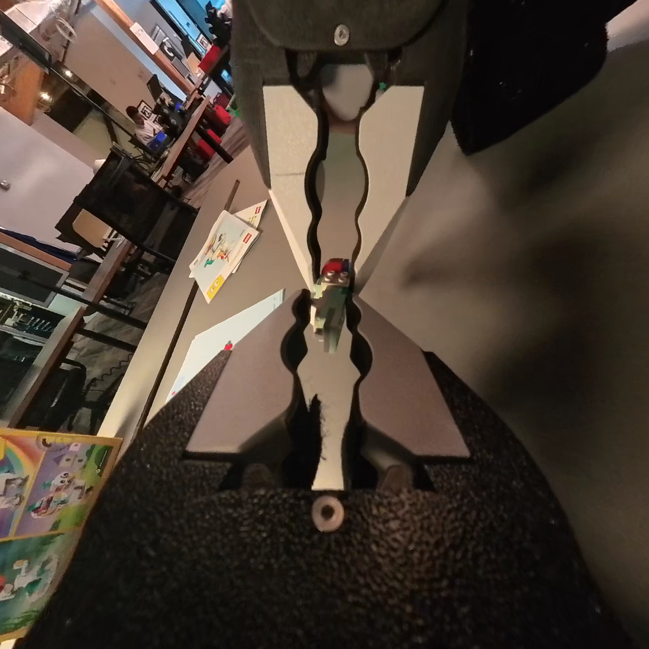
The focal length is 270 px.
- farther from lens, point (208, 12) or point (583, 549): Point (208, 12).
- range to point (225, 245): 44.3 cm.
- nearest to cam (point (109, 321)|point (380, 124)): Point (380, 124).
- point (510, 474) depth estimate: 6.0 cm.
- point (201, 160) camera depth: 489.0 cm.
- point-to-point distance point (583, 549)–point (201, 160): 611.4 cm.
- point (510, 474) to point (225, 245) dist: 46.2 cm.
